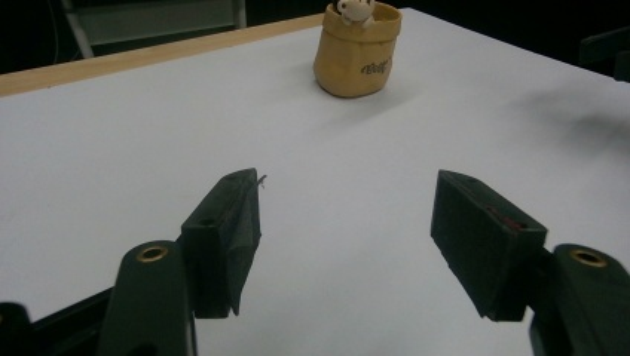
measured depth of the point at <586, 202>: 26.2cm
depth reading for the point at <311, 337>: 16.4cm
the point at <434, 171> depth (from camera): 27.2cm
